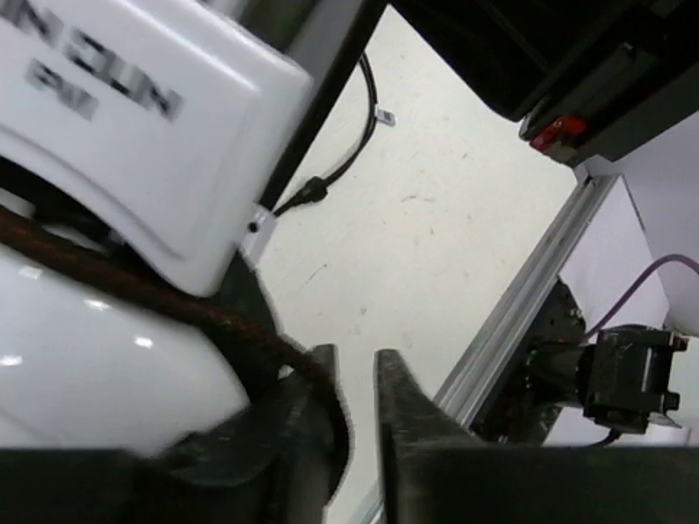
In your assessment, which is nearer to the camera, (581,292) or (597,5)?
(597,5)

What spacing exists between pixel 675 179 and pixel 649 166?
3.3cm

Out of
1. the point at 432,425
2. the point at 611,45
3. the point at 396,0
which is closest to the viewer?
the point at 432,425

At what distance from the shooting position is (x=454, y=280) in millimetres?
494

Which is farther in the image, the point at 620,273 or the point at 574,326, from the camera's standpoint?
the point at 620,273

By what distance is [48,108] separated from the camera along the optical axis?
0.072m

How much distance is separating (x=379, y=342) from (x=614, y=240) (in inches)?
15.73

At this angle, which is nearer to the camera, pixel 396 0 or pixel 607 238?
pixel 396 0

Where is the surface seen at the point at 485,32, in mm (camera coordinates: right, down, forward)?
(37, -63, 157)

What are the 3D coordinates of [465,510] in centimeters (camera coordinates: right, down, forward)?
(0.7, 1.4, 3.1)

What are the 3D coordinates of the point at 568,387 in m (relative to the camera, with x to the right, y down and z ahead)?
(0.200, 0.115, 0.503)

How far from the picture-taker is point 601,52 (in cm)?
12.1

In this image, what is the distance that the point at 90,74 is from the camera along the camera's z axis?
71 mm

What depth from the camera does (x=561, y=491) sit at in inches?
1.24

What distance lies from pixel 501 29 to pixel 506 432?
44.3cm

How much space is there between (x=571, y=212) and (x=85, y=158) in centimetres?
65.0

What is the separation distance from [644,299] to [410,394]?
2.388 feet

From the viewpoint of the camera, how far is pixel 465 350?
500mm

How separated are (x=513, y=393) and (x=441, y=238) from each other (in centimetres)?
17.0

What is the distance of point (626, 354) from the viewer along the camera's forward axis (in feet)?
1.470

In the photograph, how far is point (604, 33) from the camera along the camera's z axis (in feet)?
0.394

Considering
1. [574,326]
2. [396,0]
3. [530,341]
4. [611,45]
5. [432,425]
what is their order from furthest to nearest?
[574,326], [530,341], [396,0], [611,45], [432,425]

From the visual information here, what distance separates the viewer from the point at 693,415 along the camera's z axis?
404 millimetres
